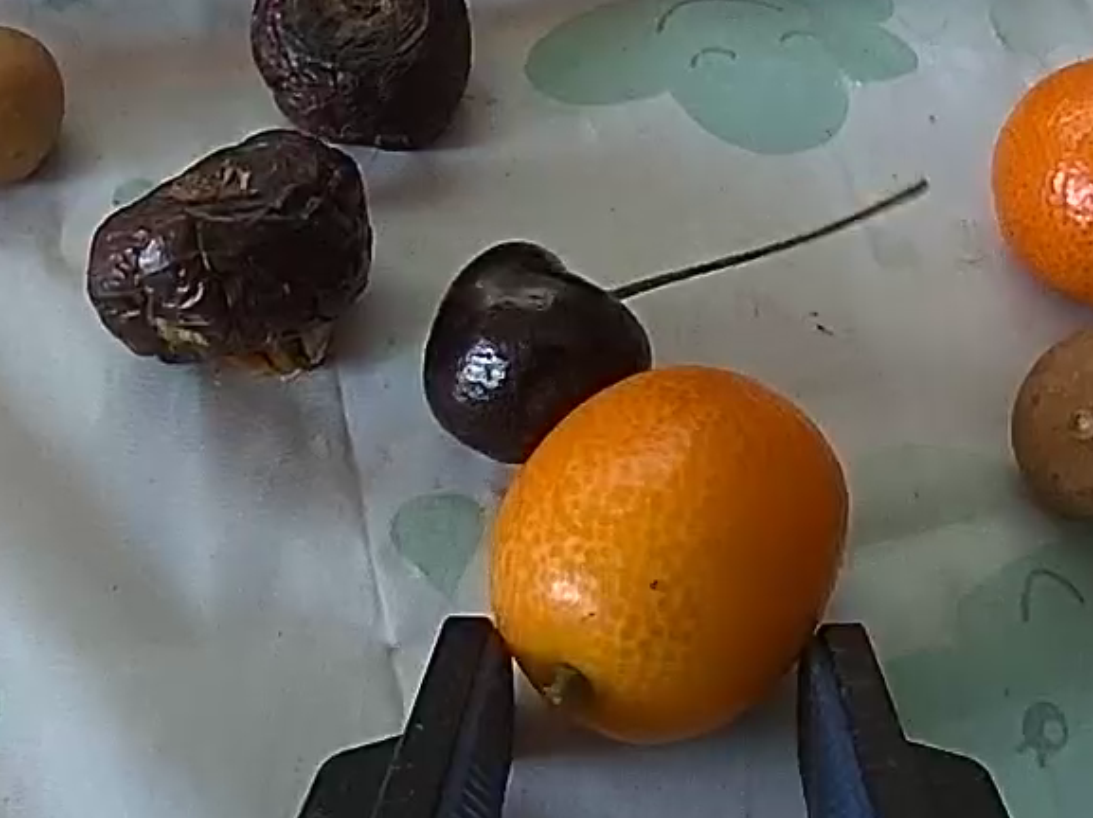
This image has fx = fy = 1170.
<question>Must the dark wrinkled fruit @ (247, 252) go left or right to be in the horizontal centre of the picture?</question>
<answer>right</answer>
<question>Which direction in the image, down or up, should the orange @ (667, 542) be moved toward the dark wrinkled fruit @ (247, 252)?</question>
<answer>up</answer>
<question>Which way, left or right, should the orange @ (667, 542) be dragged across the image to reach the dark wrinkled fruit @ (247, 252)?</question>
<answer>left</answer>
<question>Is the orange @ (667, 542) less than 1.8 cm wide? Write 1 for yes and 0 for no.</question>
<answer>0</answer>
